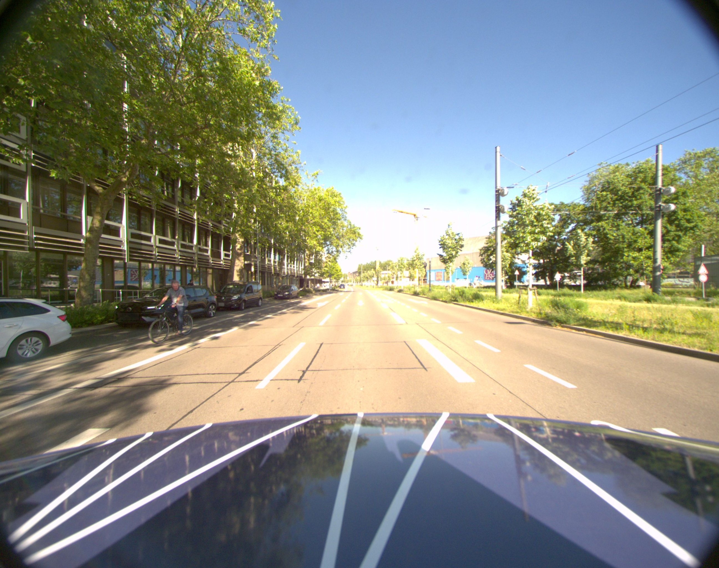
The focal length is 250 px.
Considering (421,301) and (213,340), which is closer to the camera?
(213,340)

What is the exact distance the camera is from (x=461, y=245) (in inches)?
792

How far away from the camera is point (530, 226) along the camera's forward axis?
428 inches

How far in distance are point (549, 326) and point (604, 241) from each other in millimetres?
45745

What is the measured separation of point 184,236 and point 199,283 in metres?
9.15

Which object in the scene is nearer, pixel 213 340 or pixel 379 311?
pixel 213 340

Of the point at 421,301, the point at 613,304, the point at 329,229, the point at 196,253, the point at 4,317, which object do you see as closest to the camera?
the point at 4,317

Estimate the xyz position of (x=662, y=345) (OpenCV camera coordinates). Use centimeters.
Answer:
(659, 128, 553)

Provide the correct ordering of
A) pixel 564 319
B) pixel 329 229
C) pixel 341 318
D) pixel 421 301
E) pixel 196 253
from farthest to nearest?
1. pixel 329 229
2. pixel 196 253
3. pixel 421 301
4. pixel 341 318
5. pixel 564 319

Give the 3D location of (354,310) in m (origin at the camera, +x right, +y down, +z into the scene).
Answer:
(-0.41, 1.43, 15.20)

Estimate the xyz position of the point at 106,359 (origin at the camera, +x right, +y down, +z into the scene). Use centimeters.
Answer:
(-632, 181, 626)

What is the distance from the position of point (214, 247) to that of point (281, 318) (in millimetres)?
24970

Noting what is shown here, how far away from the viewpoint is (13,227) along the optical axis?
1165cm

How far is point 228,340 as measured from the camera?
789cm

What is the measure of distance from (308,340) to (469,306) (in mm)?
10559

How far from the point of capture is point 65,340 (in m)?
6.41

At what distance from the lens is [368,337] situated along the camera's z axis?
311 inches

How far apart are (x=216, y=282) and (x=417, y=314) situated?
1132 inches

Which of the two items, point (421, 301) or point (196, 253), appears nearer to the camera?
point (421, 301)

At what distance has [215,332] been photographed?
375 inches

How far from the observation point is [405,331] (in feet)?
28.7

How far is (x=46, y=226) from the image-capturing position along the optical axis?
540 inches

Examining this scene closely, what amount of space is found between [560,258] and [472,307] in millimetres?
42617
